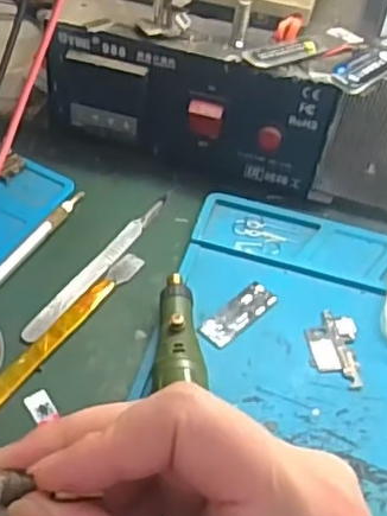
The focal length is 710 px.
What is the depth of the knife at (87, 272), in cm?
37.3
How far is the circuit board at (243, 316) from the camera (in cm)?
34.8
